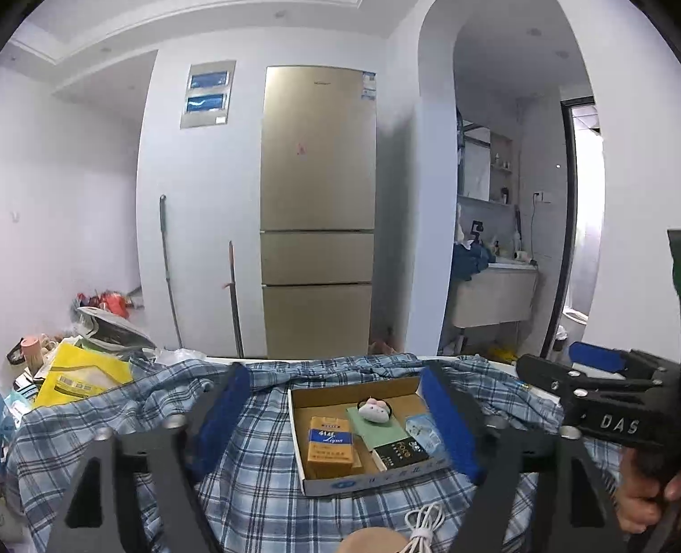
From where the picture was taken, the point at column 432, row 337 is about 157.5 cm away.
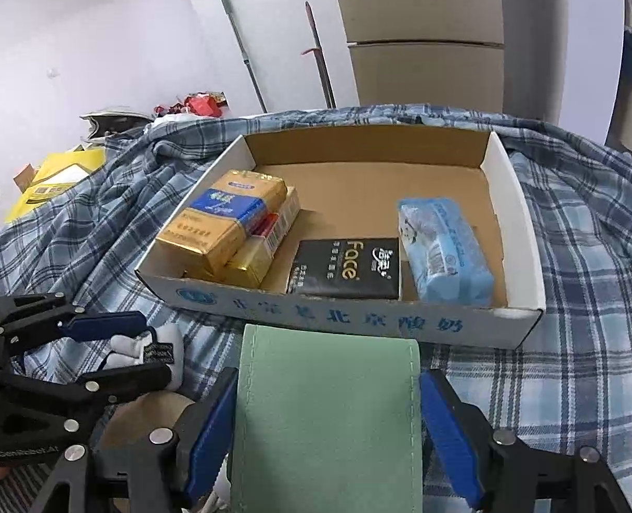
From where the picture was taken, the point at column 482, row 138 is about 23.7 cm away.
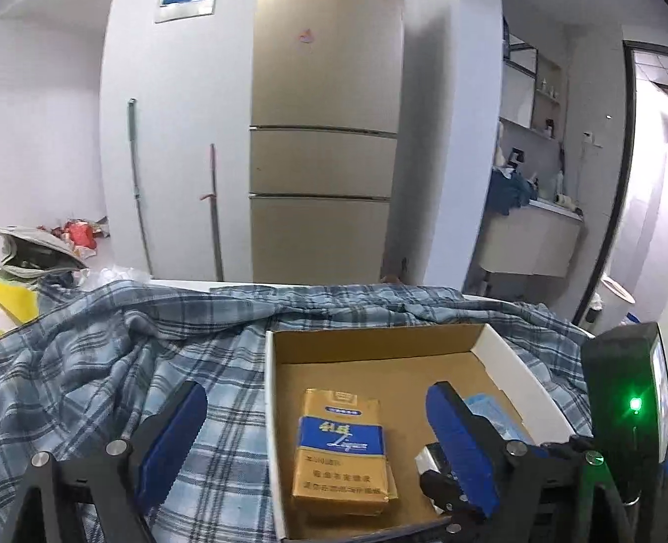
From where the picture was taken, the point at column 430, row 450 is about 17.3 cm away.
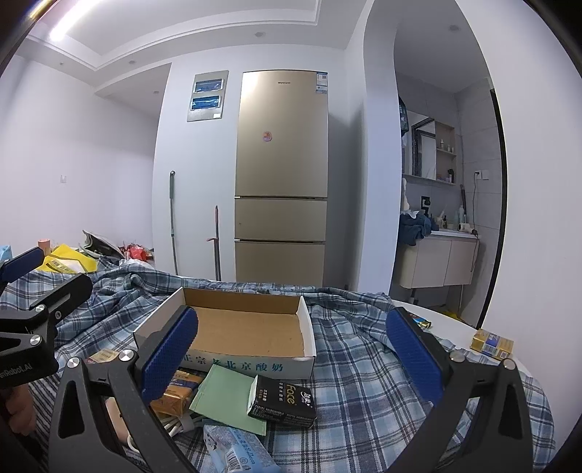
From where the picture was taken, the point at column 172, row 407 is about 13.3 cm away.
